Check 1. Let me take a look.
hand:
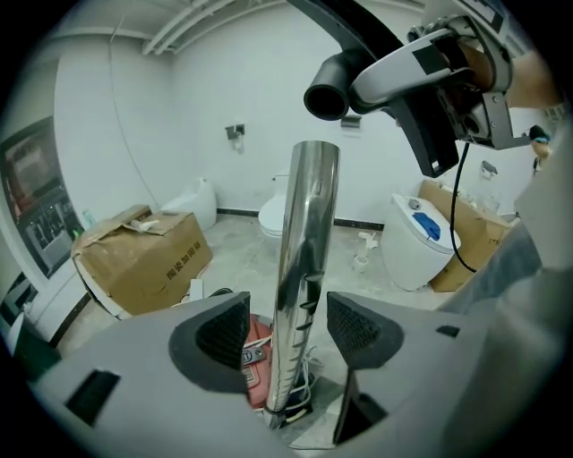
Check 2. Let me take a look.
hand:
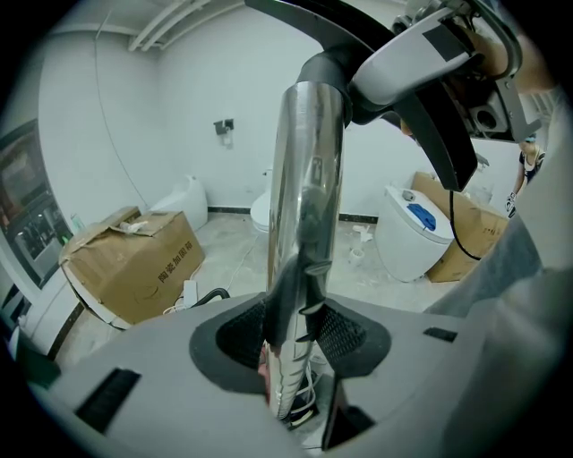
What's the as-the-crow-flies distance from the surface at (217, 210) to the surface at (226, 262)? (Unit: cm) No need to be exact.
104cm
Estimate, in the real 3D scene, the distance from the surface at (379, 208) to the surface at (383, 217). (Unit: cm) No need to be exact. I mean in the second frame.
45cm
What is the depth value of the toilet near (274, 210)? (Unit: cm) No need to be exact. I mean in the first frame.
87cm
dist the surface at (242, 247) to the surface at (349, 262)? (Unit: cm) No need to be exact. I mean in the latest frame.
94cm
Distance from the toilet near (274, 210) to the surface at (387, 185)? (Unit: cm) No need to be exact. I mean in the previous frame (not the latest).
117cm
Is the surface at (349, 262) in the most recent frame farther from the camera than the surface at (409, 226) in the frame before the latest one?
yep
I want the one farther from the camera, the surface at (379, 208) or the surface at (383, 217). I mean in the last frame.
the surface at (379, 208)
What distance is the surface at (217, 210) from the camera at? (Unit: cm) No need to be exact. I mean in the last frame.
179cm
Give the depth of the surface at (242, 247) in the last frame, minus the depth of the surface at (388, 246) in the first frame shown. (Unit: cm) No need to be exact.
24cm
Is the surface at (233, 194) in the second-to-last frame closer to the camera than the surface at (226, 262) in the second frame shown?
nope
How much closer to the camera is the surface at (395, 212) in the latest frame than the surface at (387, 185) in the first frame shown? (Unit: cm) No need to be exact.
38cm
